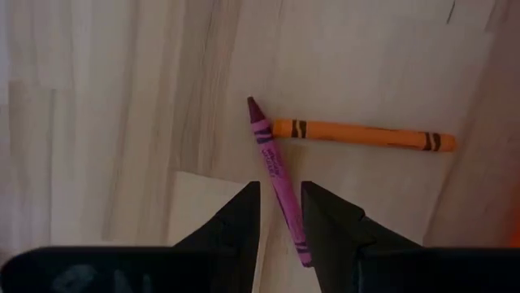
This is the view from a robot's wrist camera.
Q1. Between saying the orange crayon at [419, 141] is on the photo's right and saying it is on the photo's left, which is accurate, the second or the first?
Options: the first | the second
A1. the first

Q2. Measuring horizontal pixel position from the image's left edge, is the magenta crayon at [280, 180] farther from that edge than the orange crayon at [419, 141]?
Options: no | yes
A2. no

